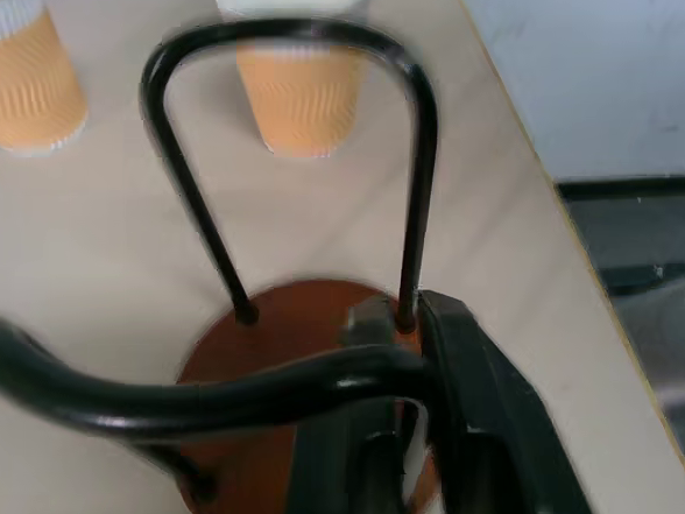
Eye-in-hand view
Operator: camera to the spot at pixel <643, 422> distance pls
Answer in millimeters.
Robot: about 173 millimeters
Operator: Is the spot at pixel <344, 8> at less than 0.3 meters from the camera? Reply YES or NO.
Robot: YES
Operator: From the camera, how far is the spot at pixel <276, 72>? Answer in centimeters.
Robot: about 21 centimeters
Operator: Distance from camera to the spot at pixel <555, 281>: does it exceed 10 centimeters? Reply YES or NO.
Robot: YES
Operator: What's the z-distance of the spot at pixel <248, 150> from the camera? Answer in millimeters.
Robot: about 244 millimeters
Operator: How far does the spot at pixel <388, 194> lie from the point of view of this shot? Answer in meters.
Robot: about 0.23 meters
